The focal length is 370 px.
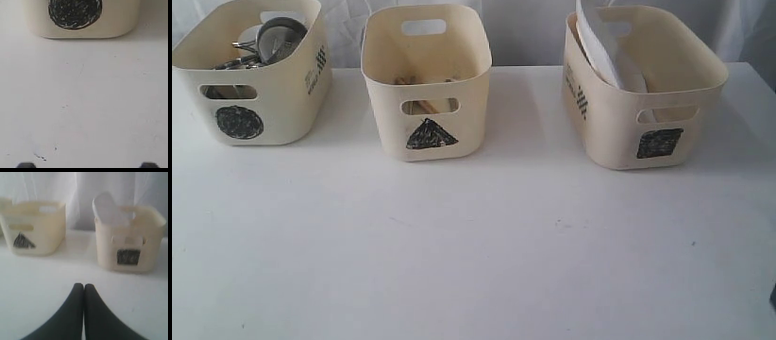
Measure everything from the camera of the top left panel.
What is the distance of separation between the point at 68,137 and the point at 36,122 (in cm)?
4.0

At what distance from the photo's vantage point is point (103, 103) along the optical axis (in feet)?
1.289

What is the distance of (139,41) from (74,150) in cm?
21.5

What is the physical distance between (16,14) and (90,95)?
0.757 feet

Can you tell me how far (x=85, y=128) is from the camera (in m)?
0.362

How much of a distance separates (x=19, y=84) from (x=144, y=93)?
0.459 feet

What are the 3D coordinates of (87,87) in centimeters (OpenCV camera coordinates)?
(0.3, 0.3, 41.7)

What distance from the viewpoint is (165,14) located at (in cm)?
56.3

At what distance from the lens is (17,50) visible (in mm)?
487

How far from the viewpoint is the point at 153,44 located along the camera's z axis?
0.492 meters

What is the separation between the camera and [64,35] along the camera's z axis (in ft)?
1.620

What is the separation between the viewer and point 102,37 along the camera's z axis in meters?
0.497

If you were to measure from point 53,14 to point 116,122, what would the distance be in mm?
177

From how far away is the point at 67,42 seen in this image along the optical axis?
0.500 meters

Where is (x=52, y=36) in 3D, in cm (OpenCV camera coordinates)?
(-4.1, -6.4, 49.7)

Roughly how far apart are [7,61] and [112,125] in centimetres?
17.2

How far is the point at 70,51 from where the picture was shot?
482 mm

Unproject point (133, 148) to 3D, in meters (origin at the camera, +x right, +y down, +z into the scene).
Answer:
(0.045, 0.059, 0.339)
